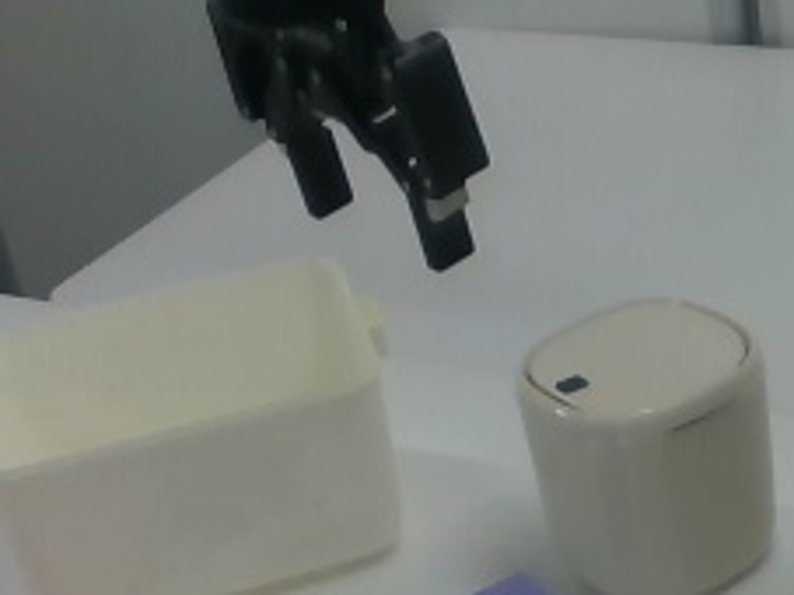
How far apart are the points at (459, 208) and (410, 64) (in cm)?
7.4
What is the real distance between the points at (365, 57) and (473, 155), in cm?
5.7
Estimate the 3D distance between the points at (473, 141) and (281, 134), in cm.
12.0
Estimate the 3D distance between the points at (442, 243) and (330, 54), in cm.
8.8
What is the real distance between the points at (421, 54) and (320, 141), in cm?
12.9
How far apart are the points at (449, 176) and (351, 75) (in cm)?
5.8
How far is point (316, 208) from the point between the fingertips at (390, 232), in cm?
4.4
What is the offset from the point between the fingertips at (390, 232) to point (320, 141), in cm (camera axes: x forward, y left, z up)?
1.2, 3.3, 4.2
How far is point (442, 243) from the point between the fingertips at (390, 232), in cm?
5.5
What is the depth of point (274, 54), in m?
0.876
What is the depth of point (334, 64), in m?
0.860
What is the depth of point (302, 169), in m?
0.941
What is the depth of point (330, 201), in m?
0.957
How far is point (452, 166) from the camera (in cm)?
85.1
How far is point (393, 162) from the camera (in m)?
0.866
